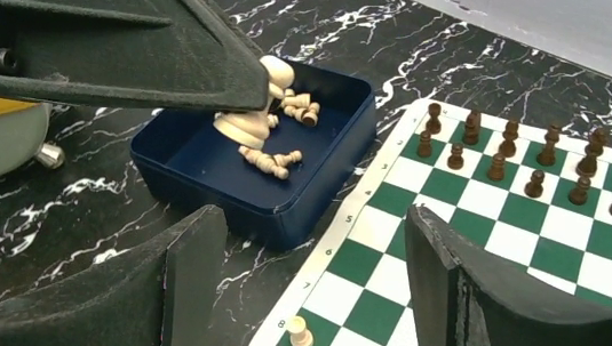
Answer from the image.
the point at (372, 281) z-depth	0.406 metres
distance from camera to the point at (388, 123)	0.531 metres
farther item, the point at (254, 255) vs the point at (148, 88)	the point at (254, 255)
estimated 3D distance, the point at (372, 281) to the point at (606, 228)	0.205 metres
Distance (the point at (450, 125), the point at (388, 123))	0.065 metres
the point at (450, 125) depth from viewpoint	0.516 metres
